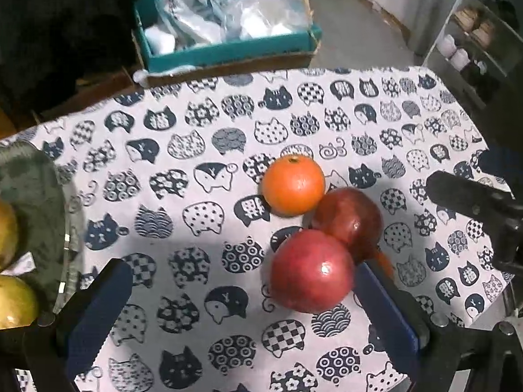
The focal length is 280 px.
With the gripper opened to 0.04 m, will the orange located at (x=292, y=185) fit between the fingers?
Nope
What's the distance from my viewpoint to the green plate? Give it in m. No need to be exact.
0.27
